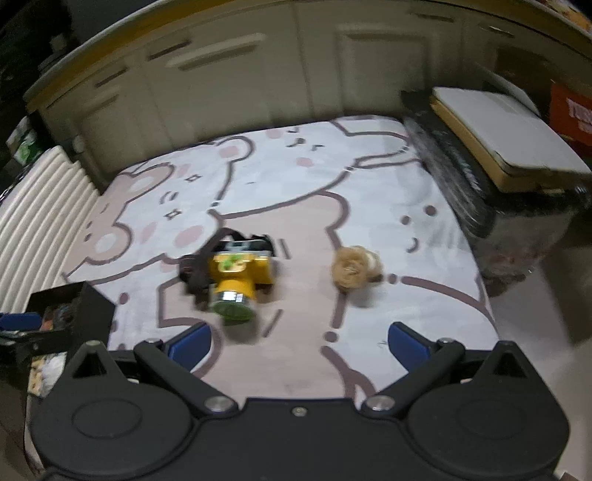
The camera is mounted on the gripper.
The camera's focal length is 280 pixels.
How far off is the flat white box at <507, 148> from the surface at <319, 357>? Answer in a sentence.
It comes to 33.2 cm.

Tell me if the surface at <112, 88> is farther away than the flat white box at <507, 148>.
Yes.

which is deeper the surface at <217, 128> or the surface at <167, 197>
Tell me briefly.
the surface at <217, 128>

how far away is the surface at <68, 275> from the camera in this shot
Answer in a sentence.
I'd say 41.0 cm.

Which is closer to where the photo was taken from, the surface at <517, 269> or the surface at <187, 384>? Answer in a sentence.
I'd say the surface at <187, 384>.

What is the direct line distance between the surface at <517, 269> and the surface at <112, 88>? Tell me briefly.
Straight line: 92.8 cm.

Determine the distance from the surface at <68, 275> to the surface at <217, 128>. Tell me briefly.
approx 46.7 cm

